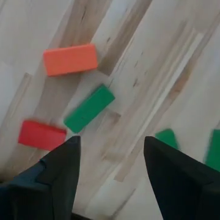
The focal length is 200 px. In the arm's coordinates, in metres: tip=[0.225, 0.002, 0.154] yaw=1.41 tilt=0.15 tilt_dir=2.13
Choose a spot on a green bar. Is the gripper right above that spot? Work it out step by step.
Green bar: at (89, 108)
Going straight down, the gripper lands at: (92, 96)
Error right in the image ≈ -0.004 m
Error up in the image ≈ -0.016 m
Image right, in the arm's axes = (cos(yaw), sin(yaw)) = (cos(1.41), sin(1.41)) = (0.160, 0.987)
Image up, in the arm's axes = (-sin(yaw), cos(yaw)) = (-0.987, 0.160)
Move = error right × image right + error up × image up = -0.004 × (0.160, 0.987) + (-0.016) × (-0.987, 0.160) = (0.015, -0.007) m
Goal = tip + move = (0.225, 0.002) + (0.015, -0.007) = (0.240, -0.005) m
Distance to move = √(0.015² + (-0.007)²) = 0.017 m
Lined up (within 0.02 m)? 0.017 < 0.02, so yes
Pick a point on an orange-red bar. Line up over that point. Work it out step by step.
Orange-red bar: at (70, 59)
Going straight down, the gripper lands at: (92, 96)
Error right in the image ≈ -0.026 m
Error up in the image ≈ 0.048 m
Image right, in the arm's axes = (cos(yaw), sin(yaw)) = (cos(1.41), sin(1.41)) = (0.160, 0.987)
Image up, in the arm's axes = (-sin(yaw), cos(yaw)) = (-0.987, 0.160)
Move = error right × image right + error up × image up = -0.026 × (0.160, 0.987) + 0.048 × (-0.987, 0.160) = (-0.052, -0.018) m
Goal = tip + move = (0.225, 0.002) + (-0.052, -0.018) = (0.173, -0.016) m
Distance to move = √((-0.052)² + (-0.018)²) = 0.055 m
Lined up before moving (within 0.02 m)? 0.055 ≥ 0.02, so no
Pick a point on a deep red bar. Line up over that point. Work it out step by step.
Deep red bar: at (42, 134)
Going straight down, the gripper lands at: (92, 96)
Error right in the image ≈ -0.069 m
Error up in the image ≈ -0.052 m
Image right, in the arm's axes = (cos(yaw), sin(yaw)) = (cos(1.41), sin(1.41)) = (0.160, 0.987)
Image up, in the arm's axes = (-sin(yaw), cos(yaw)) = (-0.987, 0.160)
Move = error right × image right + error up × image up = -0.069 × (0.160, 0.987) + (-0.052) × (-0.987, 0.160) = (0.040, -0.076) m
Goal = tip + move = (0.225, 0.002) + (0.040, -0.076) = (0.265, -0.074) m
Distance to move = √(0.040² + (-0.076)²) = 0.086 m
Lined up before moving (within 0.02 m)? 0.086 ≥ 0.02, so no
